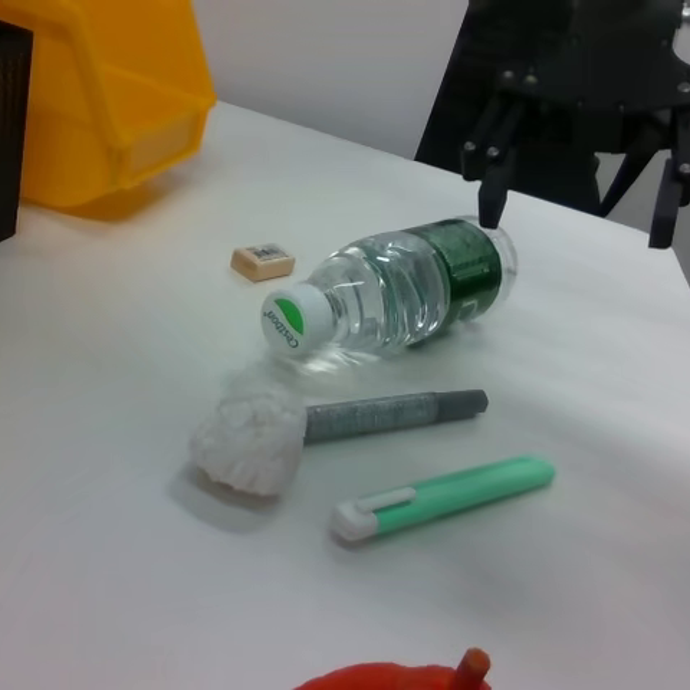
<question>In the real world, how wide is the green knife at (440, 499)?</question>
<answer>About 1.5 cm.</answer>
<question>What is the longest measurement of the eraser at (260, 262)?</question>
<answer>About 3.7 cm.</answer>
<question>I need to know which is nearer the camera, the grey pen at (393, 416) or the eraser at (260, 262).</question>
<answer>The grey pen.</answer>
<question>Seen from the camera, which is farther off, the green knife at (440, 499) or the bottle at (403, 285)?</question>
<answer>The bottle.</answer>
<question>Report the depth value at the paper ball at (249, 439).</question>
<answer>About 32.0 cm.</answer>
